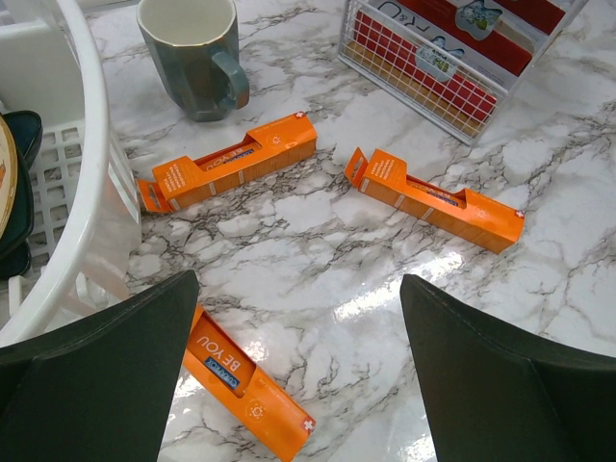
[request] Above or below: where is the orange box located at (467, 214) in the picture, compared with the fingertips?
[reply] above
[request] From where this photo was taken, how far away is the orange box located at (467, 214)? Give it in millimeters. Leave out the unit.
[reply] 356
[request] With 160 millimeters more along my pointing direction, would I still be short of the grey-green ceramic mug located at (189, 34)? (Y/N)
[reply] Y
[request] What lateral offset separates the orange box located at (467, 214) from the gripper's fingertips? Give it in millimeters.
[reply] 155 right
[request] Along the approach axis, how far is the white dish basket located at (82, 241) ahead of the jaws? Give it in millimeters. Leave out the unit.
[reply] 36
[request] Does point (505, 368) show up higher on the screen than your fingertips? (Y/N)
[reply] N
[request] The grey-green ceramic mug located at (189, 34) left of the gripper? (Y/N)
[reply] Y
